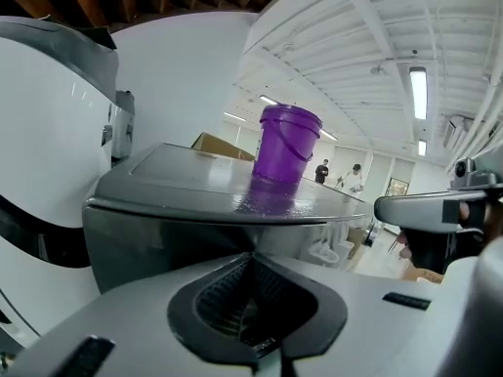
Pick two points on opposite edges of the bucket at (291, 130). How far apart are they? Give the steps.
Actual size ~ 12.8 cm
Opposite edges: (261, 137), (312, 149)
Apparent size = sqrt((312 - 261)**2 + (149 - 137)**2) = 52 px
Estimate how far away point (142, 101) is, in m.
1.036
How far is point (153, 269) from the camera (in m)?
0.094
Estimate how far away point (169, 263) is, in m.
0.096
